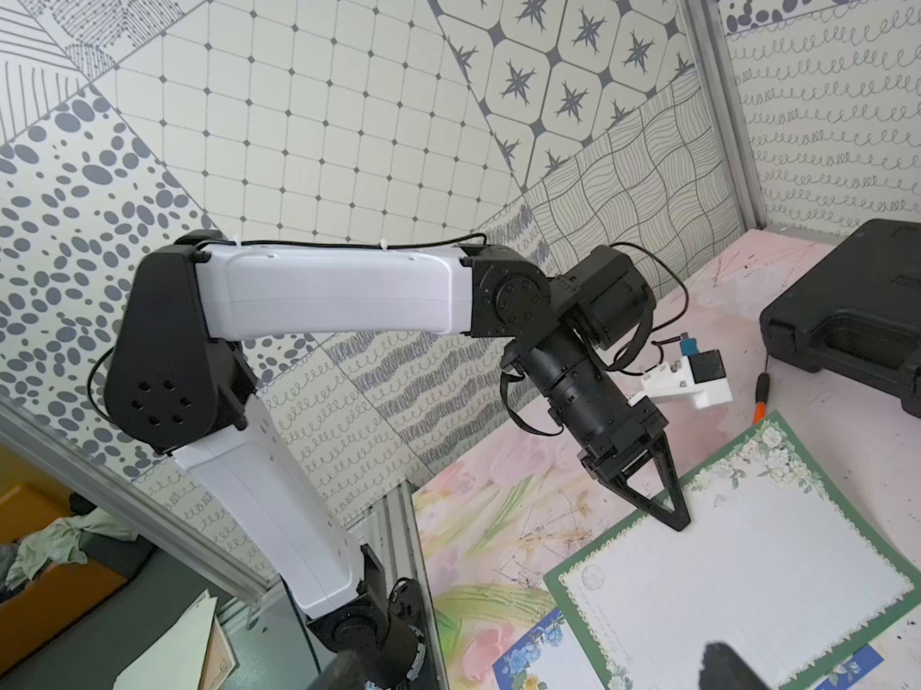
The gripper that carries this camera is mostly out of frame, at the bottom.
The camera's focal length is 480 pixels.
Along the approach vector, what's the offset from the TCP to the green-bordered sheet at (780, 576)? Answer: roughly 9.6 inches
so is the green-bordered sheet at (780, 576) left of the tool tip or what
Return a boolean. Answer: false
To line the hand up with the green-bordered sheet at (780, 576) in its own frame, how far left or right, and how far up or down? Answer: right 8.5 inches and down 8.6 inches
